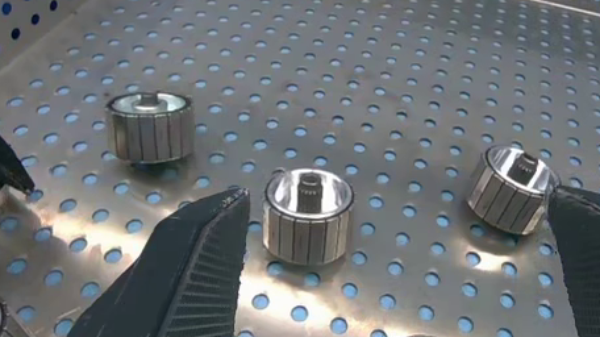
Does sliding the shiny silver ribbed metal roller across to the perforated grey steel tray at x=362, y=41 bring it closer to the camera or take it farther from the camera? Farther.
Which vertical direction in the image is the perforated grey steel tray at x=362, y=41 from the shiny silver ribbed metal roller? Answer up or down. Up.
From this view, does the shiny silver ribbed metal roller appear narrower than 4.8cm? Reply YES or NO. YES.
